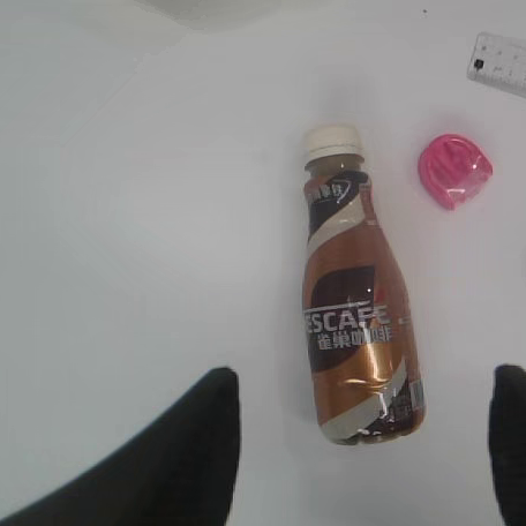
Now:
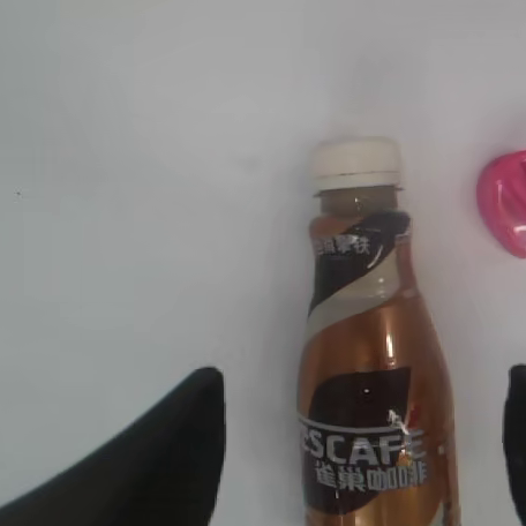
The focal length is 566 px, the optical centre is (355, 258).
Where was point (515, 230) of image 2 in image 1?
[445, 191]
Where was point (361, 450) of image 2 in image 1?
[346, 318]
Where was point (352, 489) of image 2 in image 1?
[342, 347]
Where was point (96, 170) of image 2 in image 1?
[158, 164]
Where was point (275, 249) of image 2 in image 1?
[281, 213]
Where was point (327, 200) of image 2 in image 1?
[314, 167]
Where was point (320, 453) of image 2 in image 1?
[319, 329]
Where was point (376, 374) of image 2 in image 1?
[352, 269]
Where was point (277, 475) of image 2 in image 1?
[290, 377]
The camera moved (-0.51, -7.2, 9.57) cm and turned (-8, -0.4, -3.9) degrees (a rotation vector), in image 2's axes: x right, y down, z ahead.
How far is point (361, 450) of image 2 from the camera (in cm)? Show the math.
In image 1: (346, 318)
Lens distortion: small
Corrected for the turn = (346, 318) rotated by (8, 0.4, 3.9) degrees = (349, 238)
Shift in y = 238 − 450 = -212 px
Pixels from centre = 238 − 258 = -20 px
Depth = (focal length × move down − pixels from centre × move ahead) / shift = (566 × (-7.2) − (-20) × 9.57) / (-212) = (-4075.2 − (-191.4)) / (-212) = -3883.8 / (-212) = 18.3 cm
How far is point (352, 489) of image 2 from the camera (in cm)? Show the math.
In image 1: (342, 347)
Lens distortion: small
Corrected for the turn = (342, 347) rotated by (8, 0.4, 3.9) degrees = (343, 266)
Shift in y = 266 − 489 = -223 px
Pixels from centre = 266 − 258 = 8 px
Depth = (focal length × move down − pixels from centre × move ahead) / shift = (566 × (-7.2) − 8 × 9.57) / (-223) = (-4075.2 − 76.56) / (-223) = -4151.76 / (-223) = 18.6 cm
